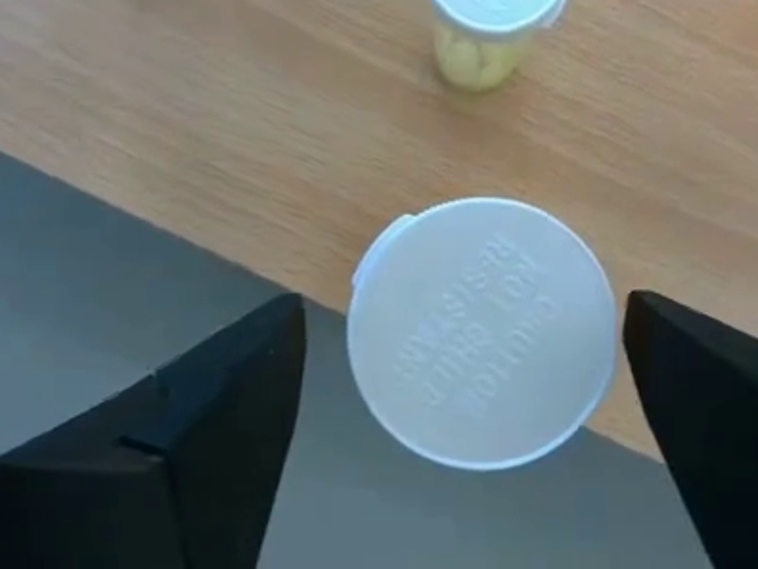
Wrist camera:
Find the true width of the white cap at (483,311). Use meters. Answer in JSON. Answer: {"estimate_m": 0.043}
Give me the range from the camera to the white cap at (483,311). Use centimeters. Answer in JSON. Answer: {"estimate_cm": 9.9}
